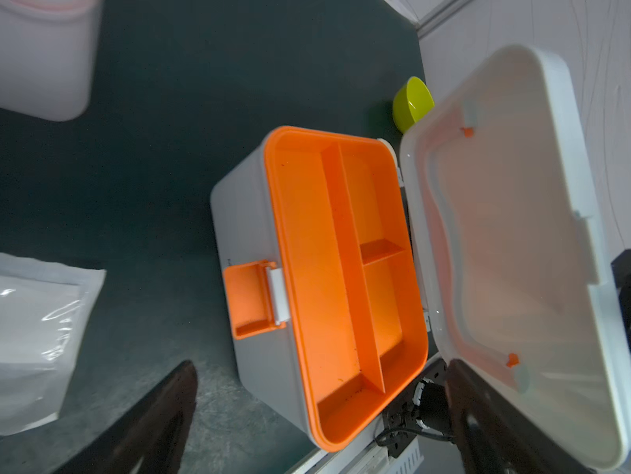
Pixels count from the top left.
The camera's distance to the orange insert comes out to 22.2 cm.
With respect to the fingers, the orange latch is located on the left.
The side offset from the fingertips to the orange insert works out to 0.5 cm to the left.
Ignoring sideways offset, the orange latch is ahead of the fingertips along the tool axis by 7.5 cm.
